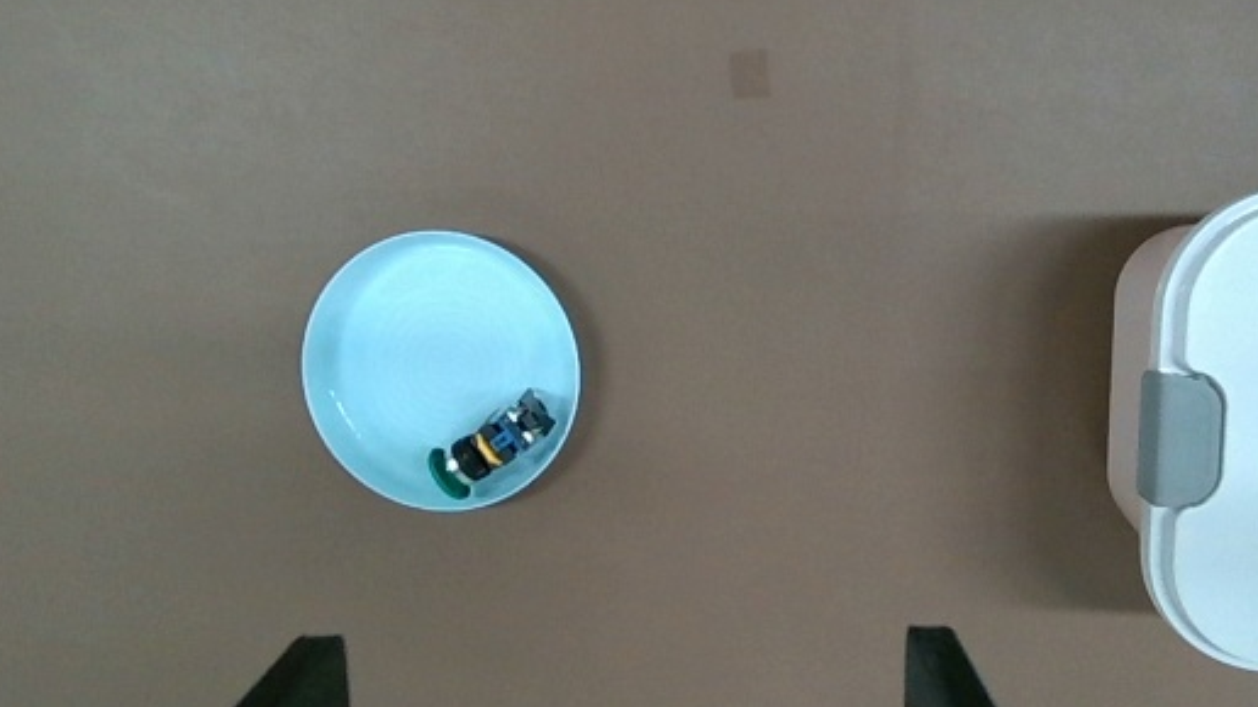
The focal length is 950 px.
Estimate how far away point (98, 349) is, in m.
0.65
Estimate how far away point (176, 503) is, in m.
0.66
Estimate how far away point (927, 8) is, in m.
0.58
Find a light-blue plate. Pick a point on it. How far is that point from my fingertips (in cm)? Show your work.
Where the fingertips would meet: pixel (633, 650), depth ≈ 16.4 cm
Light-blue plate: pixel (432, 330), depth ≈ 62.6 cm
Forward = object depth - fingertip depth = 62.6 - 16.4 = 46.2 cm
Right of the fingertips ≈ -16.2 cm
Down from the fingertips ≈ -3.8 cm
Total distance = √(forward² + right² + down²) = √(46.2² + (-16.2)² + (-3.8)²) = 49.1 cm
